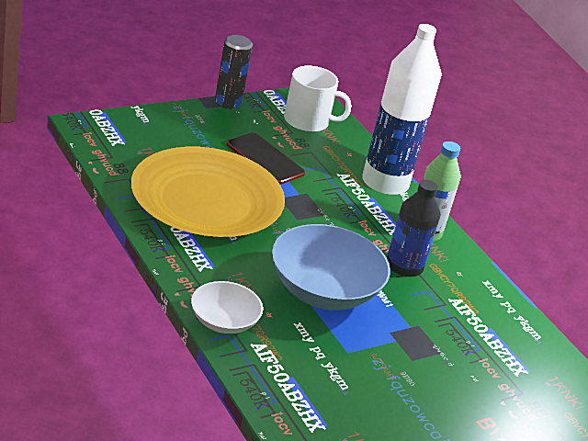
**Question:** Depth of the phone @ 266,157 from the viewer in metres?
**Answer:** 2.21 metres

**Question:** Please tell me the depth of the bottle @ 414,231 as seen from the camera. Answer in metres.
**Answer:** 1.96 metres

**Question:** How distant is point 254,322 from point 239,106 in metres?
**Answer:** 0.66 metres

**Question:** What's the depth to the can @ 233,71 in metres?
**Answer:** 2.28 metres

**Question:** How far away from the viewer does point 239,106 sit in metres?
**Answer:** 2.34 metres

